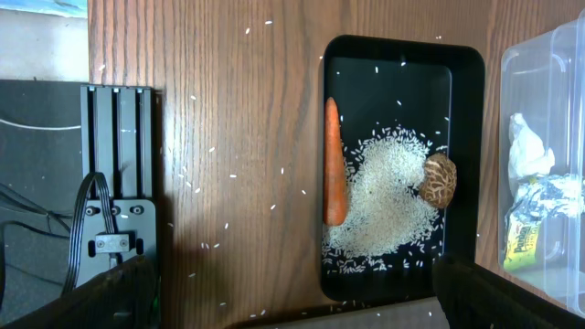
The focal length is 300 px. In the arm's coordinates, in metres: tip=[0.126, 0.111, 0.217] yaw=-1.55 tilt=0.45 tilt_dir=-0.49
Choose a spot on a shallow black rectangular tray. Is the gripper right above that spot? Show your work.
Shallow black rectangular tray: pixel (380, 71)
Going straight down, the gripper lands at: (244, 181)
Offset right in the picture ≈ 0.151 m
Offset up in the picture ≈ 0.125 m
Picture right, in the arm's axes = (cos(yaw), sin(yaw)) = (cos(-1.55), sin(-1.55)) = (0.021, -1.000)
Picture up, in the arm's axes = (-sin(yaw), cos(yaw)) = (1.000, 0.021)
Move = offset right × picture right + offset up × picture up = 0.151 × (0.021, -1.000) + 0.125 × (1.000, 0.021) = (0.128, -0.148) m
Target = tip + move = (0.126, 0.111) + (0.128, -0.148) = (0.254, -0.037) m
Distance to move = √(0.128² + (-0.148)²) = 0.196 m
Lined up (within 0.02 m)? 0.196 ≥ 0.02, so no
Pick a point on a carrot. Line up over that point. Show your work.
Carrot: pixel (335, 188)
Going straight down, the gripper lands at: (244, 181)
Offset right in the picture ≈ 0.091 m
Offset up in the picture ≈ -0.004 m
Picture right, in the arm's axes = (cos(yaw), sin(yaw)) = (cos(-1.55), sin(-1.55)) = (0.021, -1.000)
Picture up, in the arm's axes = (-sin(yaw), cos(yaw)) = (1.000, 0.021)
Move = offset right × picture right + offset up × picture up = 0.091 × (0.021, -1.000) + (-0.004) × (1.000, 0.021) = (-0.002, -0.091) m
Target = tip + move = (0.126, 0.111) + (-0.002, -0.091) = (0.124, 0.020) m
Distance to move = √((-0.002)² + (-0.091)²) = 0.091 m
Lined up already (within 0.02 m)? 0.091 ≥ 0.02, so no
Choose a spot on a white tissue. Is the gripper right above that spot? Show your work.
White tissue: pixel (531, 161)
Going straight down, the gripper lands at: (244, 181)
Offset right in the picture ≈ 0.347 m
Offset up in the picture ≈ 0.025 m
Picture right, in the arm's axes = (cos(yaw), sin(yaw)) = (cos(-1.55), sin(-1.55)) = (0.021, -1.000)
Picture up, in the arm's axes = (-sin(yaw), cos(yaw)) = (1.000, 0.021)
Move = offset right × picture right + offset up × picture up = 0.347 × (0.021, -1.000) + 0.025 × (1.000, 0.021) = (0.032, -0.346) m
Target = tip + move = (0.126, 0.111) + (0.032, -0.346) = (0.158, -0.235) m
Distance to move = √(0.032² + (-0.346)²) = 0.347 m
Lined up (within 0.02 m)? 0.347 ≥ 0.02, so no
